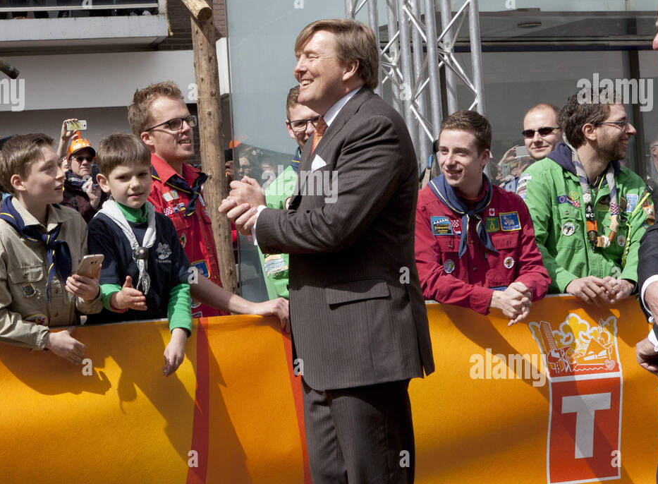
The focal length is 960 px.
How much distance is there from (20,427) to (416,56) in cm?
587

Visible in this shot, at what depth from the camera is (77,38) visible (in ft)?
49.1

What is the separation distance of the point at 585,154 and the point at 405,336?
7.70ft

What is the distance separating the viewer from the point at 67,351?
3785mm

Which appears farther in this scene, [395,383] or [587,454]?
[587,454]

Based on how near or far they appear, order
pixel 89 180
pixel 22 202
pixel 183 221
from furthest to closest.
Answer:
pixel 89 180 → pixel 183 221 → pixel 22 202

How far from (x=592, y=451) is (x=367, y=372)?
1944 mm

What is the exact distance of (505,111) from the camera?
1279 centimetres

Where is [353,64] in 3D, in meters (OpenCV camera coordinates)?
(0.08, -0.61, 3.27)

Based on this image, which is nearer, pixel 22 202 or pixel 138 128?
pixel 22 202

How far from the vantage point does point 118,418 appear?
3.97 metres

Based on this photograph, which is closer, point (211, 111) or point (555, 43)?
point (211, 111)

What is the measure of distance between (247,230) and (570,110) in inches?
102

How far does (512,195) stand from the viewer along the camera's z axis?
4.63 m

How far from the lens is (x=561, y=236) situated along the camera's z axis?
4.91 meters

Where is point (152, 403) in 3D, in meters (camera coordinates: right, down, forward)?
(-0.74, 0.68, 4.02)

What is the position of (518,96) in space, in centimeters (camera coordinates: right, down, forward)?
(254, -195, 1289)

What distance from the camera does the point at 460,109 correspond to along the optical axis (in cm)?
1084

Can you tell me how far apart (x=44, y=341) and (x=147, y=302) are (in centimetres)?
51

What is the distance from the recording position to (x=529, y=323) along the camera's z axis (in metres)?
4.55

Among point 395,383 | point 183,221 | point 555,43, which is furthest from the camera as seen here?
point 555,43

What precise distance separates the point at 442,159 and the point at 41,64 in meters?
12.3

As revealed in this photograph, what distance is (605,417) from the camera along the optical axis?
15.1ft
